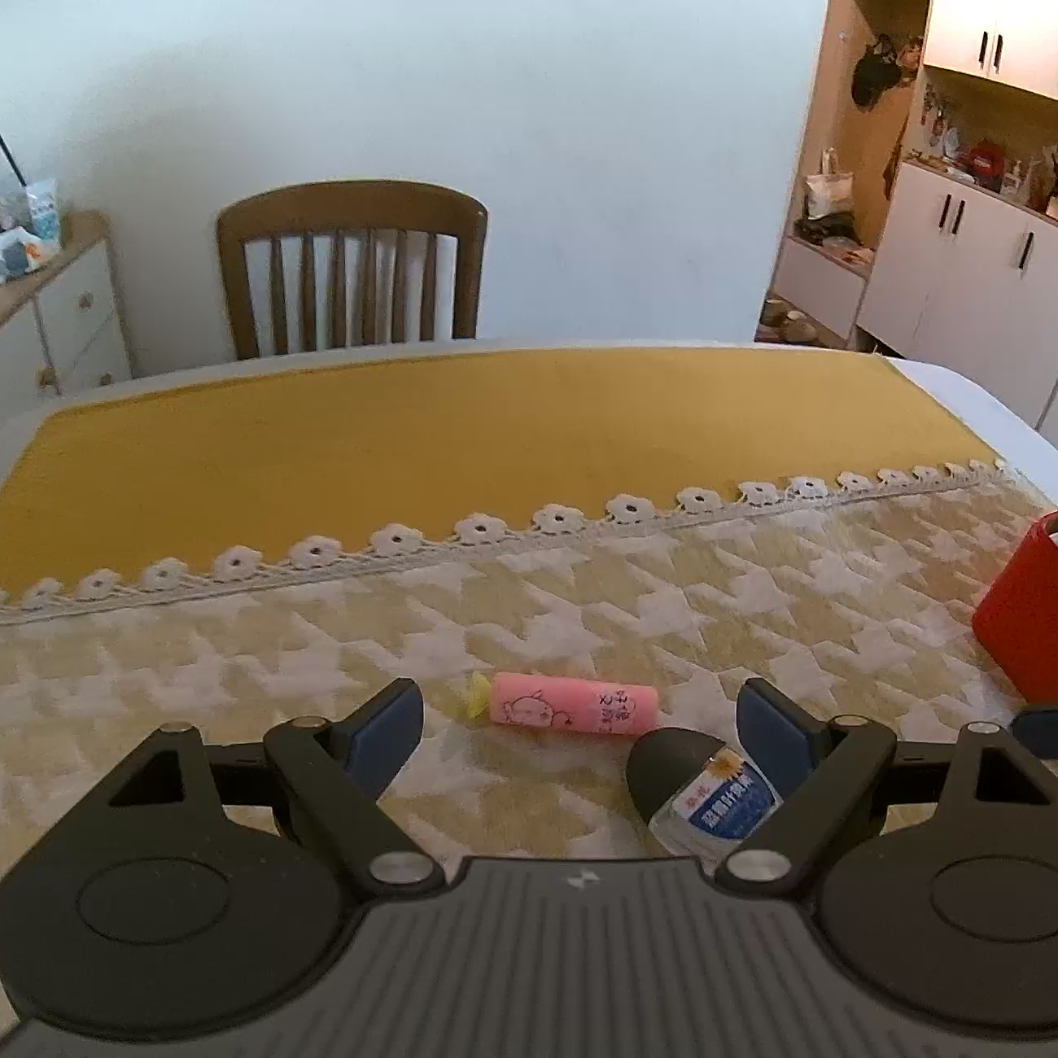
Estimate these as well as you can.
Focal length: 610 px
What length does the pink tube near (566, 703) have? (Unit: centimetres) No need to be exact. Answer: 5 cm
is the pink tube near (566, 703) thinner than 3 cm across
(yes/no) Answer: yes
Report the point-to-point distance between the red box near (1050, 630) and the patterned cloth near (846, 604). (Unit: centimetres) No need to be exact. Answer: 10 cm
